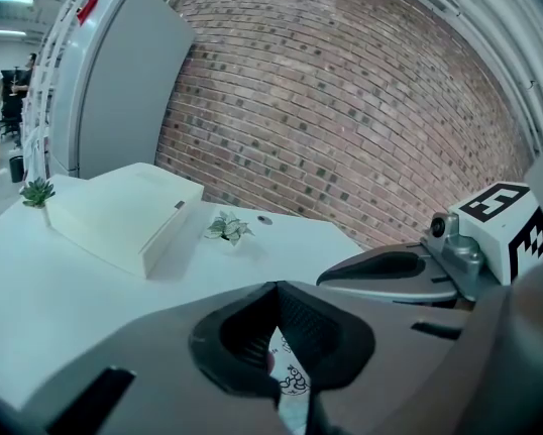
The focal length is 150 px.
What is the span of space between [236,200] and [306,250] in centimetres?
58.0

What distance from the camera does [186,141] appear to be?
817 mm

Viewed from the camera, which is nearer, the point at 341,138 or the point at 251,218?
the point at 251,218

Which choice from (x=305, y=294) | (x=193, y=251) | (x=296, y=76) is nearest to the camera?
(x=305, y=294)

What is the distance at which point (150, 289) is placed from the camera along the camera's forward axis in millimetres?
194

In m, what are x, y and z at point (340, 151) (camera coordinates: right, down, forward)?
(0.363, -0.341, 0.717)

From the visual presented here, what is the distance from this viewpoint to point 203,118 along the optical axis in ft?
2.461

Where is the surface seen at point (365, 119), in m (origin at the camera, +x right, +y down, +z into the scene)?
(0.490, -0.501, 0.625)

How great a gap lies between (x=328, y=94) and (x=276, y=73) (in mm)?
296

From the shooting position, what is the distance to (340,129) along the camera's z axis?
2.204 ft

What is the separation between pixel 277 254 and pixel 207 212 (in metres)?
0.244

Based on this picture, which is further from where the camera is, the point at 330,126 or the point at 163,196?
the point at 330,126

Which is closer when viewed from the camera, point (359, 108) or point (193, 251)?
point (193, 251)

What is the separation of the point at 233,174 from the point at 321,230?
1.888ft

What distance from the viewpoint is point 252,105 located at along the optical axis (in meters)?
0.689

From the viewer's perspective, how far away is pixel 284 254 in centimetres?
42.1

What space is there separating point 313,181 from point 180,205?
675 mm

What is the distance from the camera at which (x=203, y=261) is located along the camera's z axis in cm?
29.0

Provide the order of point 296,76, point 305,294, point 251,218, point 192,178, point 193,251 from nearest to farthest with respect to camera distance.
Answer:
point 305,294 < point 193,251 < point 251,218 < point 296,76 < point 192,178

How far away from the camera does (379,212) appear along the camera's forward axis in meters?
0.804

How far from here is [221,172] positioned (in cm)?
86.1

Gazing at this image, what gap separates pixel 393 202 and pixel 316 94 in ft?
2.455

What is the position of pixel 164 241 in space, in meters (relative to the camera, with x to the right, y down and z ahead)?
(-0.200, 0.047, 0.251)
